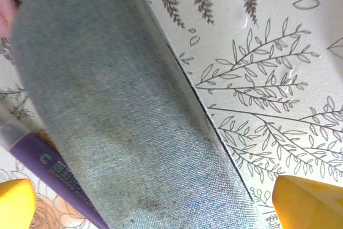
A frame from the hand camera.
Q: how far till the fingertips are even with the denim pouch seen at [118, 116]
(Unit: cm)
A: Around 1.6 cm
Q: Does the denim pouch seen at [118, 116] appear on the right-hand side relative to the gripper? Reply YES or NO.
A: NO
